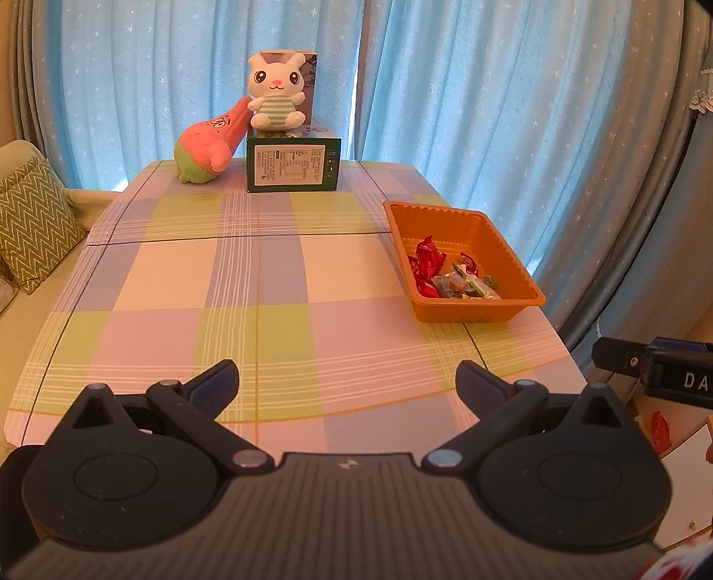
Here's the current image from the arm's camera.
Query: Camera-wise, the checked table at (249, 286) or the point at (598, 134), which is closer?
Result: the checked table at (249, 286)
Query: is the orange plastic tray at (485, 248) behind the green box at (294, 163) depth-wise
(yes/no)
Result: no
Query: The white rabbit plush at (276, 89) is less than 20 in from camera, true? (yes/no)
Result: no
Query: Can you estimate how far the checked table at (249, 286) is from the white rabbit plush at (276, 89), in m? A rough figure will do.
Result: approx. 0.43 m
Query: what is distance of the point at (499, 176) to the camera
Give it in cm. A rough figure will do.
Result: approx. 103 cm
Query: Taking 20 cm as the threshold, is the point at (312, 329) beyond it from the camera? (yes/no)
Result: yes
